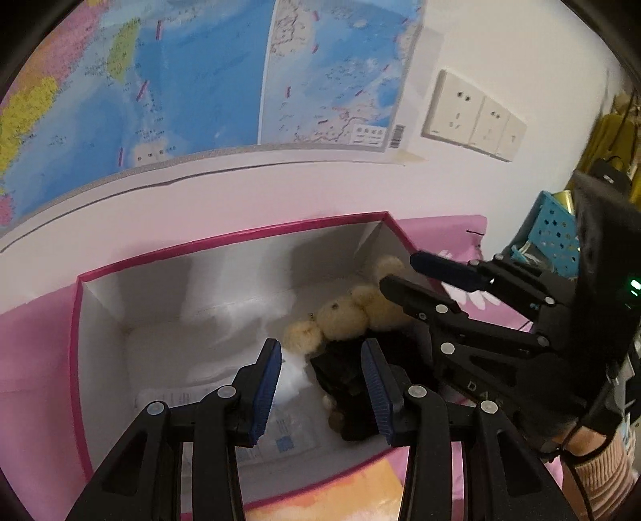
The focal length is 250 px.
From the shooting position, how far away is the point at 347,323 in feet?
0.68

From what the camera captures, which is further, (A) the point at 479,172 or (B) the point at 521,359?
(A) the point at 479,172

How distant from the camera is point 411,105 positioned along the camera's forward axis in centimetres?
19.1

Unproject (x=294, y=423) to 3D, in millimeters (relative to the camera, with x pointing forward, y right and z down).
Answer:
(179, -22, 116)

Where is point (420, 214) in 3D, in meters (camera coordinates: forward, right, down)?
(0.333, 0.145, -0.098)

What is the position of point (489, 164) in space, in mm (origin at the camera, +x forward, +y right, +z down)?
(298, 271, -189)

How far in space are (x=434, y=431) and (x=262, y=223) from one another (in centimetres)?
23.3

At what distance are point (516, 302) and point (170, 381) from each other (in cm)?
28.2

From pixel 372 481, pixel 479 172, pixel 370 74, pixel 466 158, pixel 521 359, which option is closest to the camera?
pixel 521 359

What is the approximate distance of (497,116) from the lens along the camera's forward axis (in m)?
0.22

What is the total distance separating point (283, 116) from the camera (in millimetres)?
166

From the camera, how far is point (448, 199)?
33.3 centimetres

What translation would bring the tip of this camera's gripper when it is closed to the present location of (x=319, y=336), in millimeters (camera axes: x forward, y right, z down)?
(85, -2, 14)

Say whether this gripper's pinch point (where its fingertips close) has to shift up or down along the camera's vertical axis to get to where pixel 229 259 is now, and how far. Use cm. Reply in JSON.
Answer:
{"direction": "up", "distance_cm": 5.2}

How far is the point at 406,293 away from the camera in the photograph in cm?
14.3

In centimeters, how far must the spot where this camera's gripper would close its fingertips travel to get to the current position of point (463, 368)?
7.4

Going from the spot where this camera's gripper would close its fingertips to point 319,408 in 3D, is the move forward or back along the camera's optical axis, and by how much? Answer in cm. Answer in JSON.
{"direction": "forward", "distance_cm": 6.1}

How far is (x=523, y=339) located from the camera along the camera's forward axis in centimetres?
8.9

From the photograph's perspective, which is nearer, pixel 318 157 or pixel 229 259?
pixel 229 259

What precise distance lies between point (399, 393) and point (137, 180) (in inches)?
8.90

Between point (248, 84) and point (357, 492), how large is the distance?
0.965 ft

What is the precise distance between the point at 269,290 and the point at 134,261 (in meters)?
0.13

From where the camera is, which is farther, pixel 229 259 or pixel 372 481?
pixel 229 259

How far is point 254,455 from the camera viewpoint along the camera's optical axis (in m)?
0.15

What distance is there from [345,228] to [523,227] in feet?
2.30

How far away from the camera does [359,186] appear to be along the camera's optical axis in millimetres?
256

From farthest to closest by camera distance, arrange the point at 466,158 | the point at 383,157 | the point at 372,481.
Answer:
the point at 466,158 > the point at 383,157 > the point at 372,481
